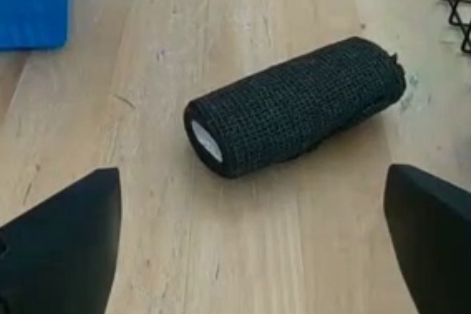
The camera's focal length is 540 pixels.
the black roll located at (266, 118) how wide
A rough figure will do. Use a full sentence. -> A gripper closing on the black roll located at (266, 118) needs an opening of about 4 cm.
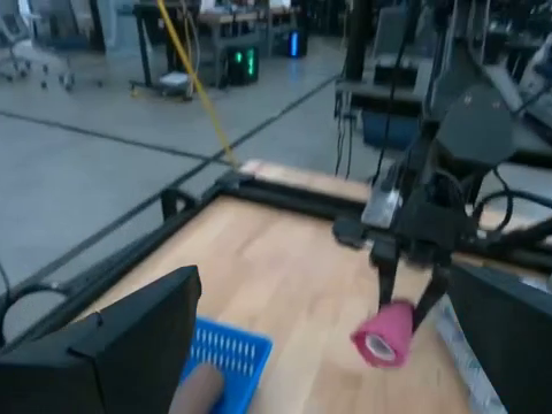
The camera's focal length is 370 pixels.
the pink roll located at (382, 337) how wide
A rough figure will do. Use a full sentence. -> A gripper closing on the pink roll located at (382, 337) needs an opening of about 5 cm.
